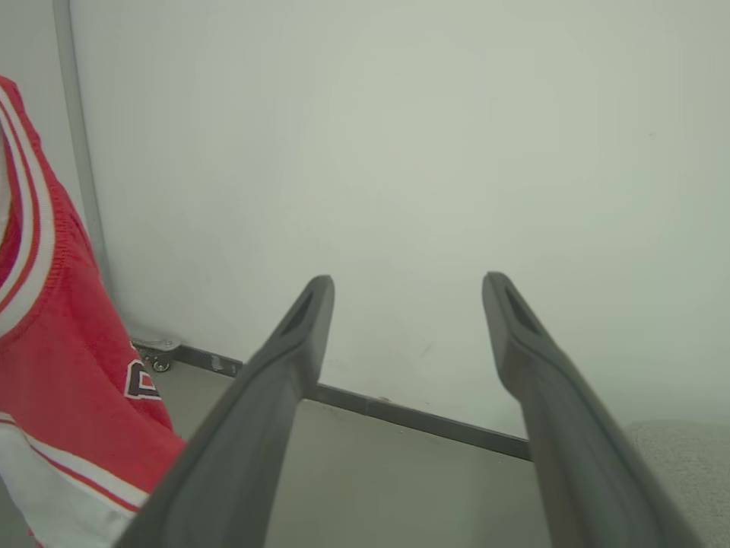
Seen from the camera, the spot at pixel 529,121 lies at a depth of 20.9 inches.
Seen from the camera, the spot at pixel 354,135 lies at a depth of 24.8 inches.
Seen from the camera, the spot at pixel 536,191 lies at a depth of 21.9 inches.
Seen from the camera, the spot at pixel 475,511 lies at a depth of 24.2 inches.
Seen from the camera, the spot at pixel 43,82 lies at a depth of 29.5 inches.
Seen from the camera, the spot at pixel 420,129 lies at a depth of 23.2 inches.
Between the spot at pixel 475,511 and the spot at pixel 420,129, the distance is 25.5 inches.
As far as I can tell, the spot at pixel 121,189 is 32.8 inches from the camera.
